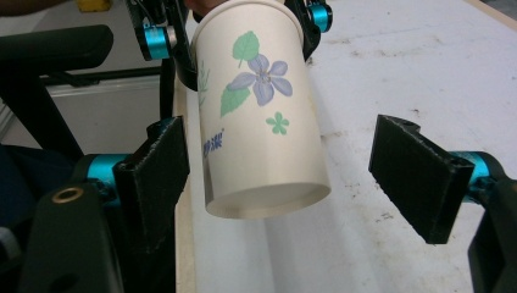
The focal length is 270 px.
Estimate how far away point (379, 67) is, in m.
0.357
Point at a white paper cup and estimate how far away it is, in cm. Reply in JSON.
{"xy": [266, 177], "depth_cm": 9.3}
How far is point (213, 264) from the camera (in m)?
0.204
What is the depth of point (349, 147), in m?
0.272
